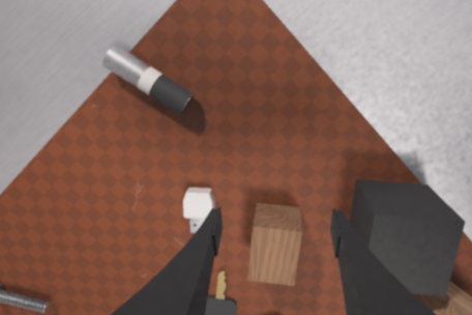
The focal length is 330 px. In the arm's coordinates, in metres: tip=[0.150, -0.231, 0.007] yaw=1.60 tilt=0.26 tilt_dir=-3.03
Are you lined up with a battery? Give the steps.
Battery: at (147, 79)
Spot straight below the gripper: (279, 159)
Offset right in the image ≈ -0.073 m
Offset up in the image ≈ 0.050 m
Image right, in the arm's axes = (cos(yaw), sin(yaw)) = (cos(1.60), sin(1.60)) = (-0.029, 1.000)
Image up, in the arm's axes = (-sin(yaw), cos(yaw)) = (-1.000, -0.029)
Move = offset right · image right + offset up · image up = -0.073 · (-0.029, 1.000) + 0.050 · (-1.000, -0.029) = (-0.048, -0.074) m
Target = tip + move = (0.150, -0.231) + (-0.048, -0.074) = (0.102, -0.305) m
Length of the move = √((-0.048)² + (-0.074)²) = 0.088 m
Lined up (within 0.02 m)? 0.088 ≥ 0.02, so no
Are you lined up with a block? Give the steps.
Block: at (275, 244)
Spot straight below the gripper: (279, 159)
Offset right in the image ≈ 0.000 m
Offset up in the image ≈ -0.041 m
Image right, in the arm's axes = (cos(yaw), sin(yaw)) = (cos(1.60), sin(1.60)) = (-0.029, 1.000)
Image up, in the arm's axes = (-sin(yaw), cos(yaw)) = (-1.000, -0.029)
Move = offset right · image right + offset up · image up = 0.000 · (-0.029, 1.000) + (-0.041) · (-1.000, -0.029) = (0.041, 0.001) m
Target = tip + move = (0.150, -0.231) + (0.041, 0.001) = (0.191, -0.230) m
Length of the move = √(0.041² + 0.001²) = 0.041 m
Lined up (within 0.02 m)? 0.041 ≥ 0.02, so no
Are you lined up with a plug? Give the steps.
Plug: at (198, 205)
Spot straight below the gripper: (279, 159)
Offset right in the image ≈ -0.050 m
Offset up in the image ≈ -0.029 m
Image right, in the arm's axes = (cos(yaw), sin(yaw)) = (cos(1.60), sin(1.60)) = (-0.029, 1.000)
Image up, in the arm's axes = (-sin(yaw), cos(yaw)) = (-1.000, -0.029)
Move = offset right · image right + offset up · image up = -0.050 · (-0.029, 1.000) + (-0.029) · (-1.000, -0.029) = (0.030, -0.049) m
Target = tip + move = (0.150, -0.231) + (0.030, -0.049) = (0.180, -0.280) m
Length of the move = √(0.030² + (-0.049)²) = 0.057 m
Lined up (within 0.02 m)? 0.057 ≥ 0.02, so no
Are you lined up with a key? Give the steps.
Key: at (220, 306)
Spot straight below the gripper: (279, 159)
Offset right in the image ≈ -0.040 m
Offset up in the image ≈ -0.111 m
Image right, in the arm's axes = (cos(yaw), sin(yaw)) = (cos(1.60), sin(1.60)) = (-0.029, 1.000)
Image up, in the arm's axes = (-sin(yaw), cos(yaw)) = (-1.000, -0.029)
Move = offset right · image right + offset up · image up = -0.040 · (-0.029, 1.000) + (-0.111) · (-1.000, -0.029) = (0.112, -0.037) m
Target = tip + move = (0.150, -0.231) + (0.112, -0.037) = (0.262, -0.268) m
Length of the move = √(0.112² + (-0.037)²) = 0.118 m
Lined up (within 0.02 m)? 0.118 ≥ 0.02, so no
